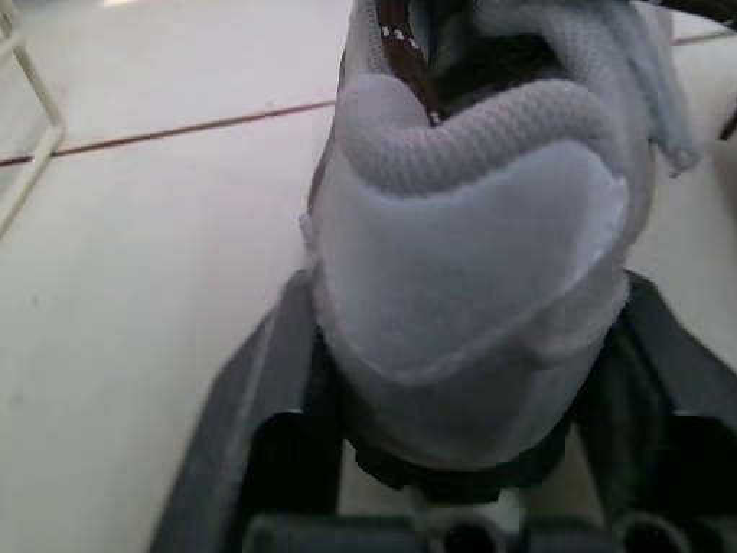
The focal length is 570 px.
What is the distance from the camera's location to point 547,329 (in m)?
0.058

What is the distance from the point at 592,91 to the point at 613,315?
0.086 ft

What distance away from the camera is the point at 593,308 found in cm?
6.0

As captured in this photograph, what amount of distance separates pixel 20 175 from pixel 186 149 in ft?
0.179

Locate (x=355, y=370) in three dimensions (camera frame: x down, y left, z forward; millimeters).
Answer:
(11, 2, 66)

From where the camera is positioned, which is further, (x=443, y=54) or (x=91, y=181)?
(x=91, y=181)

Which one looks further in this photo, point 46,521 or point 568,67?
point 46,521

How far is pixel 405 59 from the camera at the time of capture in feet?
0.218

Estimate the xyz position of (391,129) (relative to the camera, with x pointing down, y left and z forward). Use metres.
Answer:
(-0.016, -0.002, 0.059)

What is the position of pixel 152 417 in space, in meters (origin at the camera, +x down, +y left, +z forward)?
(0.027, 0.041, 0.107)

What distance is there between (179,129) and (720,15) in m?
0.158

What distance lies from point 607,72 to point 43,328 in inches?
4.96

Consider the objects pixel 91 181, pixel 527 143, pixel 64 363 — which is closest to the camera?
pixel 527 143

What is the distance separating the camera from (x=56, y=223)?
155 mm

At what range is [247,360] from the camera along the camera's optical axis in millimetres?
69

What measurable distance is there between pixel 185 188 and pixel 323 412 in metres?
0.111

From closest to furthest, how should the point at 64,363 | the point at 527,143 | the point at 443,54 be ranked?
1. the point at 527,143
2. the point at 443,54
3. the point at 64,363

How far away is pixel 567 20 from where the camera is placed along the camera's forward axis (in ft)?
0.212

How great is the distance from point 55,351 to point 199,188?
0.189 feet

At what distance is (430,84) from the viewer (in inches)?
2.58

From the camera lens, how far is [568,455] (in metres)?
0.080

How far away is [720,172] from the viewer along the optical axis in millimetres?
135
